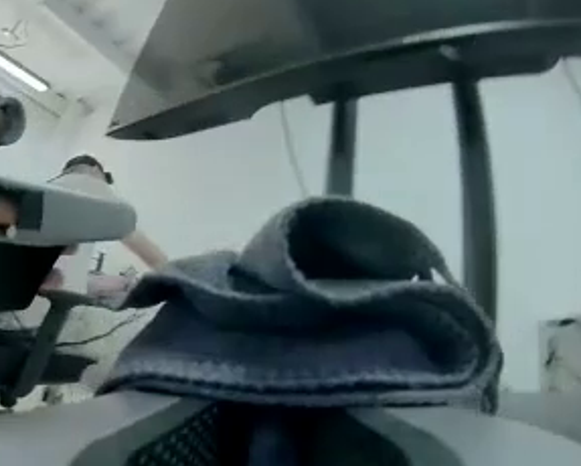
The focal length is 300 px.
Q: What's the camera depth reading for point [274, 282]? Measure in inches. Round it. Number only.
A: 4
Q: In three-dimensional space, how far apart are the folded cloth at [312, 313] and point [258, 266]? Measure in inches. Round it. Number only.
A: 1
